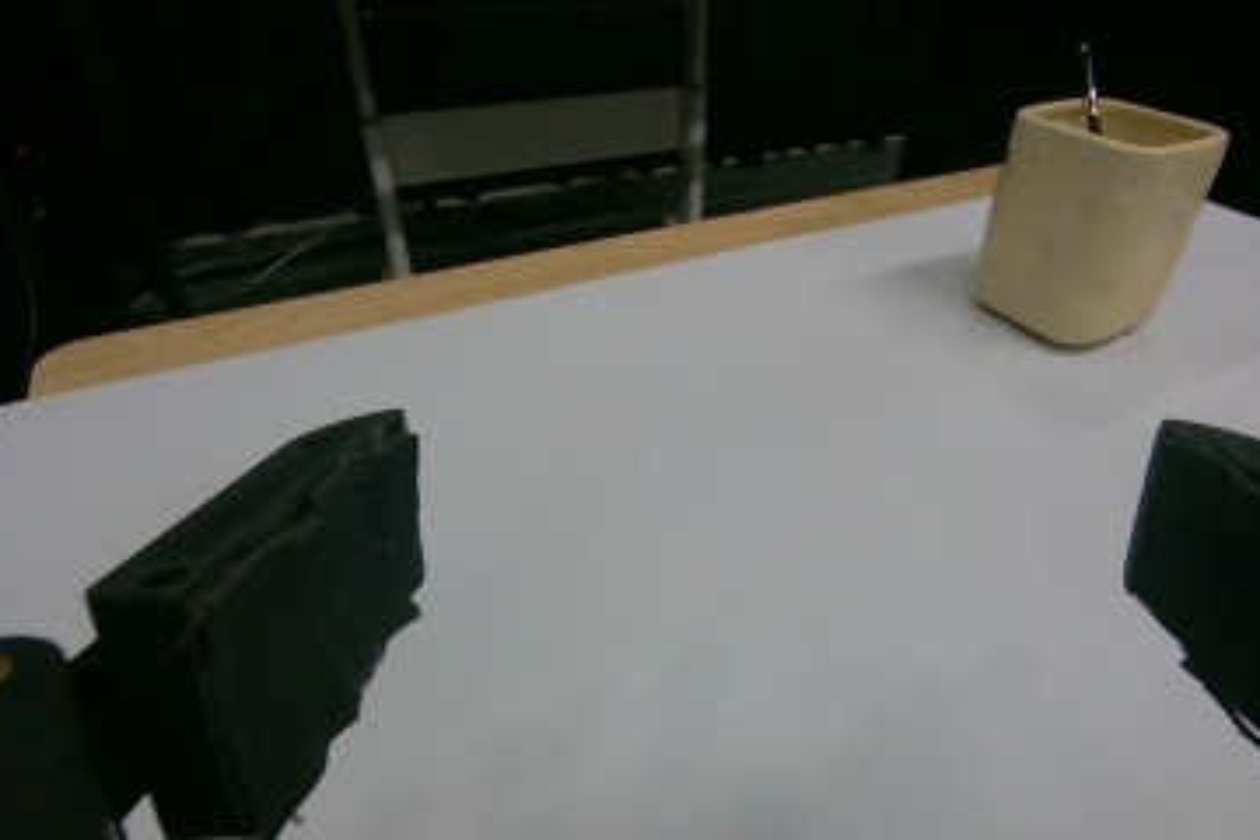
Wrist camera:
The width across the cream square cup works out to 100 mm.
